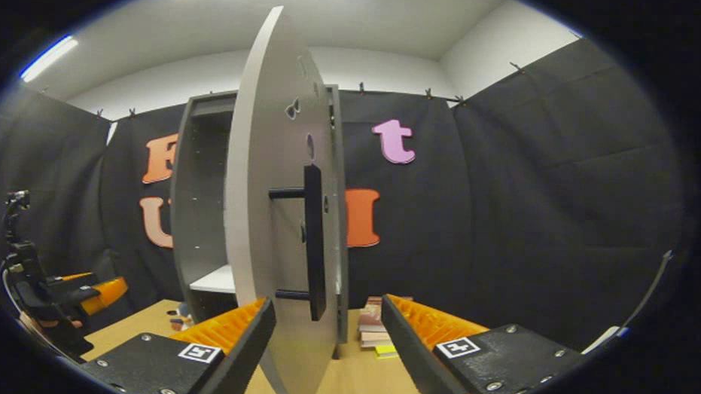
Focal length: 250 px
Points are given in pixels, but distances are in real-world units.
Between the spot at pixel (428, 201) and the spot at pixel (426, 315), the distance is 1040 mm.
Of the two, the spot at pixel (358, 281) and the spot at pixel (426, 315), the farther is the spot at pixel (358, 281).
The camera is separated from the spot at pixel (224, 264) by 677 mm.
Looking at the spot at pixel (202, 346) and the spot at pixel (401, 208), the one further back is the spot at pixel (401, 208).
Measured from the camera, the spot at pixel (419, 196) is 1092 mm away.
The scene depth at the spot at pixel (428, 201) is 1096 mm.
